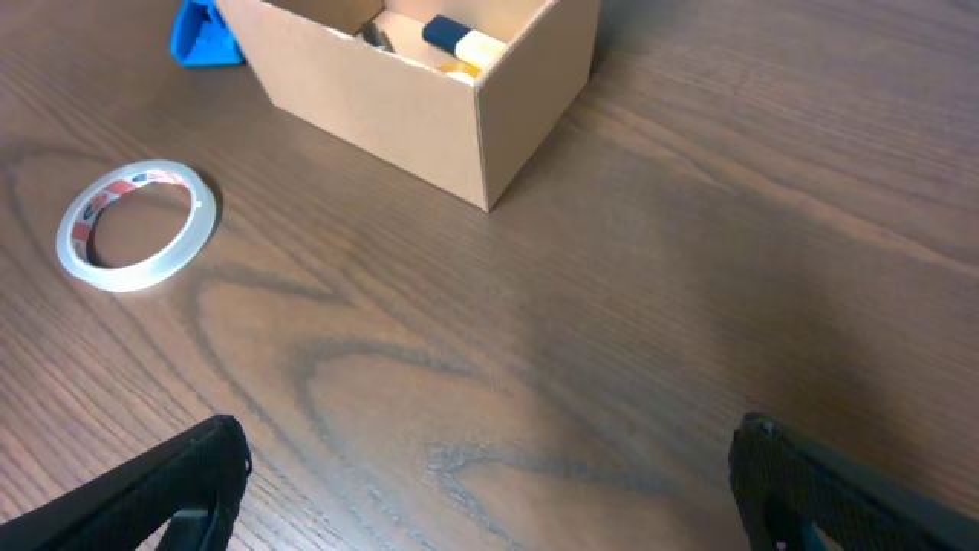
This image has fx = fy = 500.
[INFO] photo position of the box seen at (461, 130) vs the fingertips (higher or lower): higher
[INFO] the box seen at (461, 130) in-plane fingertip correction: left 14 mm, up 32 mm
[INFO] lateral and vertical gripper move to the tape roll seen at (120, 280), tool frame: left 222 mm, down 56 mm
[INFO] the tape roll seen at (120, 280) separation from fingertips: 301 mm
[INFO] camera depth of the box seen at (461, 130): 256 mm
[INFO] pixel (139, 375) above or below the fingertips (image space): above
